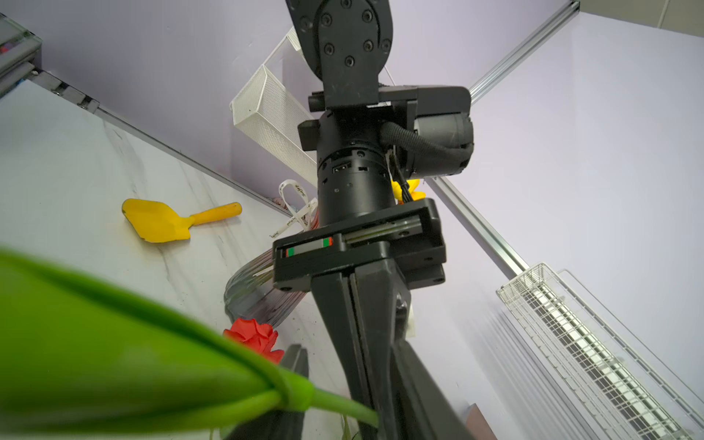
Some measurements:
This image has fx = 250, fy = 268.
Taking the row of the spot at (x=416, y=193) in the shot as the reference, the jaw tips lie below it.
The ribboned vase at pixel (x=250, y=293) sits 34.2 centimeters from the camera.
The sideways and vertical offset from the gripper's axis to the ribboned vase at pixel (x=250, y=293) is 13.7 centimeters to the left and 15.5 centimeters down.
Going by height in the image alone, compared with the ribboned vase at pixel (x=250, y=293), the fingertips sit lower.
